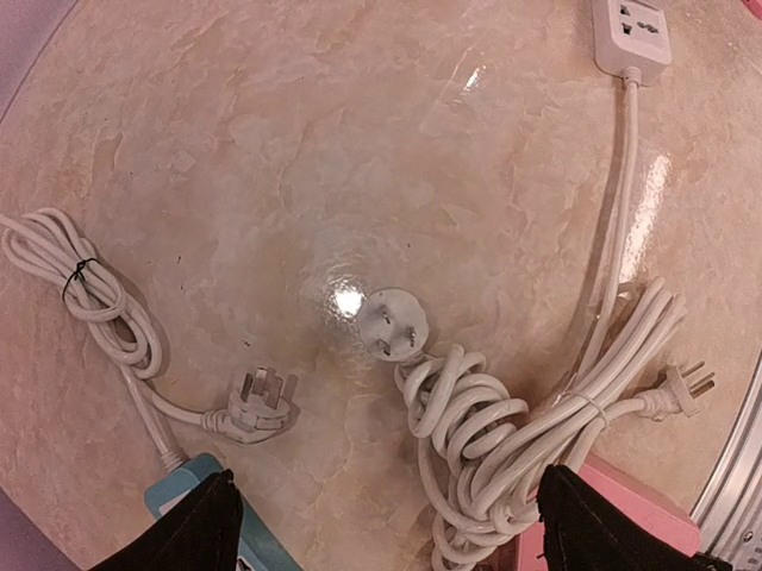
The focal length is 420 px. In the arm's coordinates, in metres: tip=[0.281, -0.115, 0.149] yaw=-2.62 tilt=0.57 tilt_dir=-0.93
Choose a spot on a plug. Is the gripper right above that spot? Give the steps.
Plug: at (393, 326)
Where the gripper would land: (404, 409)
Offset right in the image ≈ -0.004 m
Offset up in the image ≈ 0.043 m
Image right, in the arm's axes = (cos(yaw), sin(yaw)) = (cos(-2.62), sin(-2.62)) = (-0.867, -0.498)
Image up, in the arm's axes = (-sin(yaw), cos(yaw)) = (0.498, -0.867)
Move = offset right * image right + offset up * image up = -0.004 * (-0.867, -0.498) + 0.043 * (0.498, -0.867) = (0.025, -0.035) m
Target = tip + move = (0.281, -0.115) + (0.025, -0.035) = (0.306, -0.150) m
Distance to move = sqrt(0.025^2 + (-0.035)^2) = 0.043 m
Lined up (within 0.02 m)? 0.043 >= 0.02, so no
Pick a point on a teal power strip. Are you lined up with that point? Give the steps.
Teal power strip: at (260, 552)
Where the gripper would land: (404, 409)
Offset right in the image ≈ -0.088 m
Offset up in the image ≈ -0.095 m
Image right, in the arm's axes = (cos(yaw), sin(yaw)) = (cos(-2.62), sin(-2.62)) = (-0.867, -0.498)
Image up, in the arm's axes = (-sin(yaw), cos(yaw)) = (0.498, -0.867)
Move = offset right * image right + offset up * image up = -0.088 * (-0.867, -0.498) + (-0.095) * (0.498, -0.867) = (0.029, 0.126) m
Target = tip + move = (0.281, -0.115) + (0.029, 0.126) = (0.310, 0.011) m
Distance to move = sqrt(0.029^2 + 0.126^2) = 0.129 m
Lined up (within 0.02 m)? 0.129 >= 0.02, so no
